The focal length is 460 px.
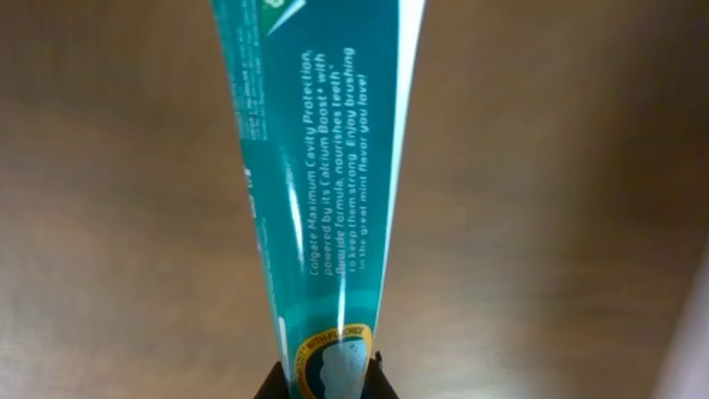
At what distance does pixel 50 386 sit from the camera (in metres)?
0.153

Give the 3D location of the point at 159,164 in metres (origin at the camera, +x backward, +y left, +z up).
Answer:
(-0.151, 0.066, 0.012)

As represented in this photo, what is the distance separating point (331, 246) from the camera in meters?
0.063

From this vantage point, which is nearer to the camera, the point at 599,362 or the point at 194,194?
the point at 194,194

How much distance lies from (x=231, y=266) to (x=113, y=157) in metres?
0.053

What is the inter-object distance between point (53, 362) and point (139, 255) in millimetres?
50

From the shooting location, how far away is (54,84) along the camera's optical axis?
0.471ft

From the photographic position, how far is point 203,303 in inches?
6.25

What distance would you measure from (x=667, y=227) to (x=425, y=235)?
98mm

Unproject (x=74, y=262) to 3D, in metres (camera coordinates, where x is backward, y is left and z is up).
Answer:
(-0.150, 0.096, -0.021)

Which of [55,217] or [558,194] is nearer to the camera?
[55,217]

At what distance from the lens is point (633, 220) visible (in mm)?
182

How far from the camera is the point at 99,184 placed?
0.489ft

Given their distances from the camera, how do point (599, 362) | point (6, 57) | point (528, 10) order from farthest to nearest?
point (599, 362) → point (528, 10) → point (6, 57)

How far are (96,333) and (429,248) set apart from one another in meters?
0.122

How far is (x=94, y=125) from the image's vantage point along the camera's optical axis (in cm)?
14.7

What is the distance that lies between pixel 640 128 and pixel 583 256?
0.172 ft

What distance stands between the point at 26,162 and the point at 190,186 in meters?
0.053

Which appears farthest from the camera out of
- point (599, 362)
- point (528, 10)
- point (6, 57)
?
point (599, 362)

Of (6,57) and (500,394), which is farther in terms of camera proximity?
(500,394)

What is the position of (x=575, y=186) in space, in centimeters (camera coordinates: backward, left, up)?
(-17.7, -8.2, 0.5)

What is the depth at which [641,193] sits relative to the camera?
0.595ft

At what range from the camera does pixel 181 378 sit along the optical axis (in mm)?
160
